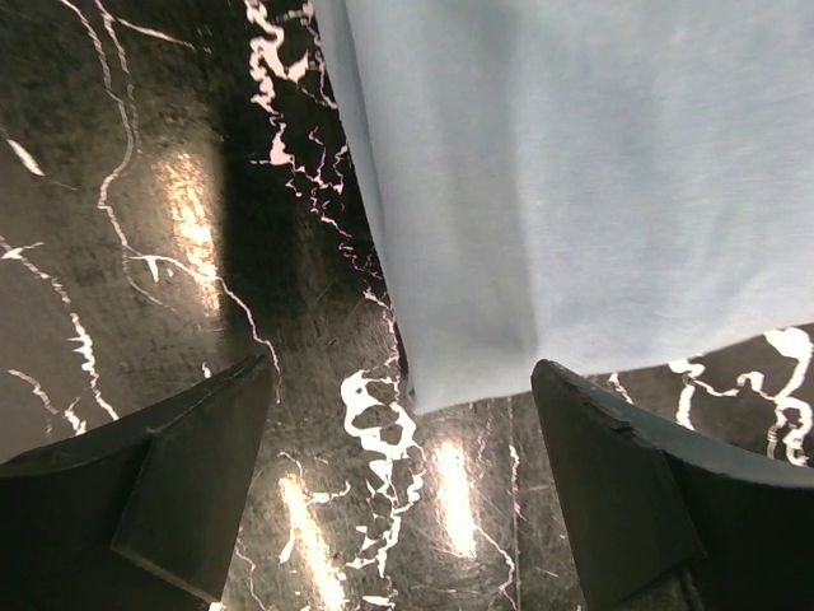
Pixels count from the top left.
(1) How far forward is the cloth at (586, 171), measured from the fingertips along where the gripper points? No need to be exact.
Solution: 1 in
(2) Should the jaws be shifted right to match up with the cloth?
Solution: yes
